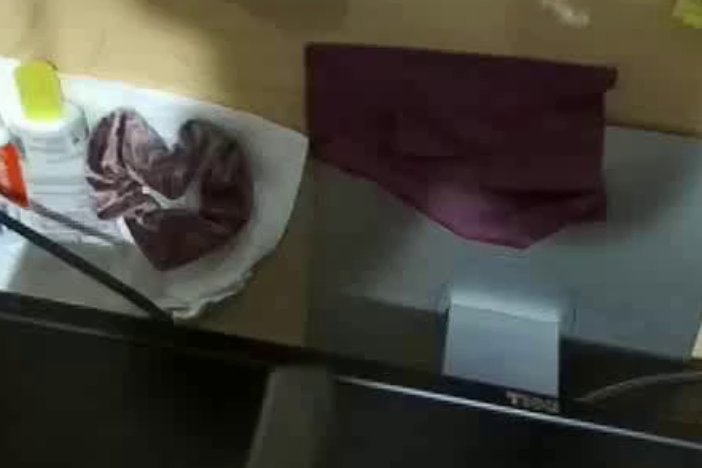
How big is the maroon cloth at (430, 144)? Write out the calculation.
Physical span ≈ 16.4 cm
Opposite edges: (310, 134), (600, 160)
Span in pixels = sqrt((600 - 310)^2 + (160 - 134)^2) = 291 px
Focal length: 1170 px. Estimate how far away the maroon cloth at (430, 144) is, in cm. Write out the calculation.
Depth = focal length * physical span / span in pixels = 1170 * 16.4 / 291 = 65.9 cm
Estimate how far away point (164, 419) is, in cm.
51.0
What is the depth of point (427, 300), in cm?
72.7
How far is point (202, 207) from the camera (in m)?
0.68
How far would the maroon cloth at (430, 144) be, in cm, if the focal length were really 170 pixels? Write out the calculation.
Depth = focal length * physical span / span in pixels = 170 * 16.4 / 291 = 9.6 cm
